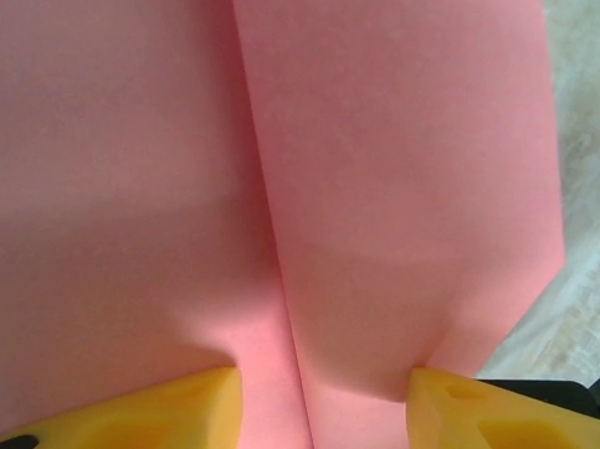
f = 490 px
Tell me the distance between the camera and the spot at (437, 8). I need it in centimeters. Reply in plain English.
Roughly 6.9 centimetres.
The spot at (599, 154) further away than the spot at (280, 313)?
yes
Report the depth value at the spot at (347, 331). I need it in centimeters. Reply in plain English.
I'd estimate 9.1 centimetres.
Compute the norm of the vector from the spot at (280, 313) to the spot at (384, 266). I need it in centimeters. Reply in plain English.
About 2.1 centimetres apart.
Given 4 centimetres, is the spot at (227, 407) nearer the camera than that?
no
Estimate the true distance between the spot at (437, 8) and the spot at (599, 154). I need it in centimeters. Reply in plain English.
The distance is about 13.0 centimetres.
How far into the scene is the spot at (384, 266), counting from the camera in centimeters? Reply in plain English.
About 8.5 centimetres.
